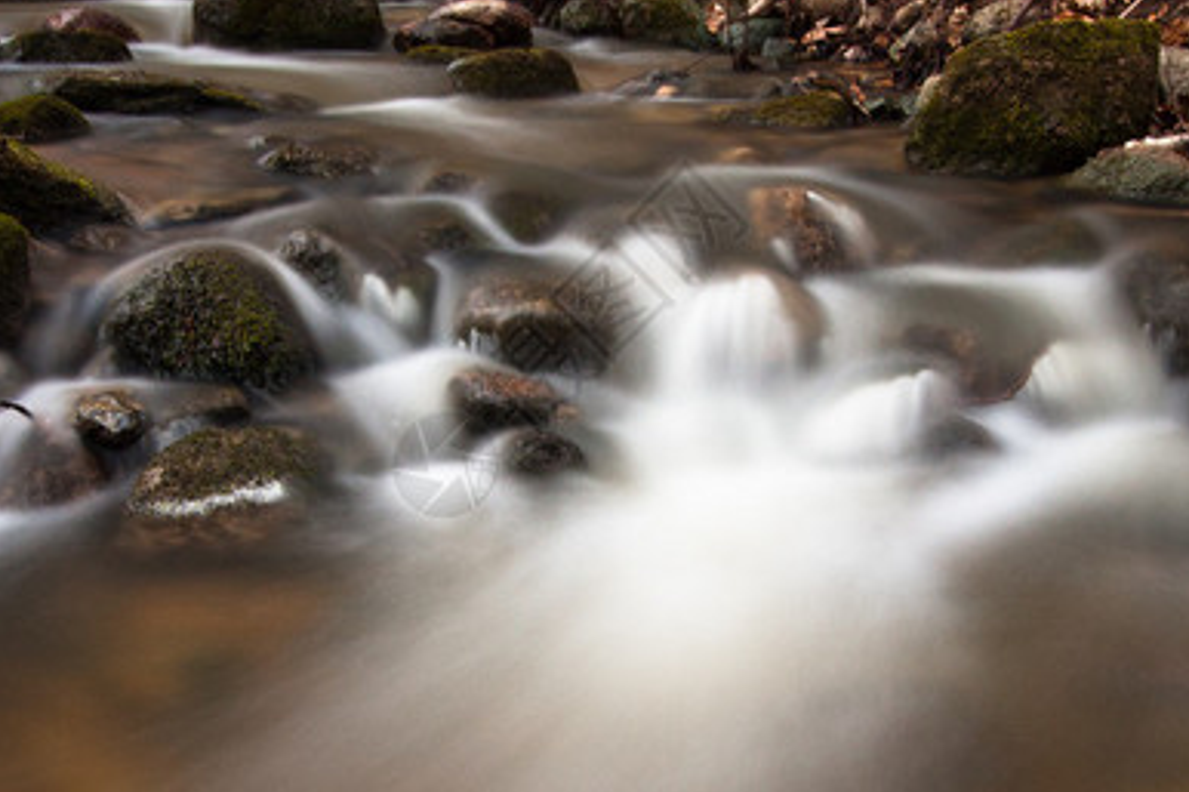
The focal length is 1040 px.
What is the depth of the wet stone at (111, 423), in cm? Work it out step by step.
Opposite edges: (73, 420), (150, 420)
Real span ≈ 26.2 cm
Apparent span = 150 − 73 = 77 px
Distance = focal length × real span / apparent span = 1040 × 26.2 / 77 = 353.9 cm
